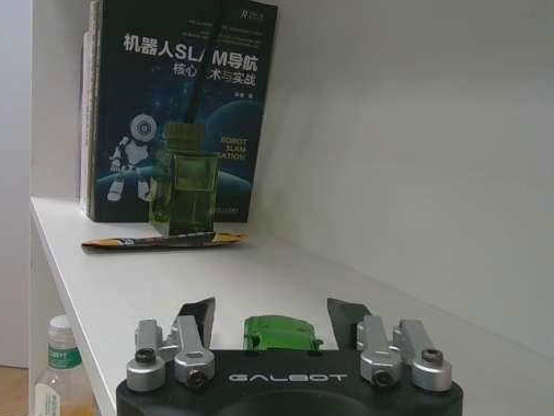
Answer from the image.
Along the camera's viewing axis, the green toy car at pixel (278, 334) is 21 centimetres out.
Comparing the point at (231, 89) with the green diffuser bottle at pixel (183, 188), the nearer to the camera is the green diffuser bottle at pixel (183, 188).
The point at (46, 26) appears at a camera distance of 50 centimetres.
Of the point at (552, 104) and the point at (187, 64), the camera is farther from the point at (187, 64).
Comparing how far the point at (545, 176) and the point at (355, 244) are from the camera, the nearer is the point at (545, 176).
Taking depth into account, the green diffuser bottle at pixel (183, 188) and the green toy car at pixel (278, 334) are 24 centimetres apart.
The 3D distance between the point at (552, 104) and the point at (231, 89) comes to 34 centimetres.
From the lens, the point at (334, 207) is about 43 centimetres away.
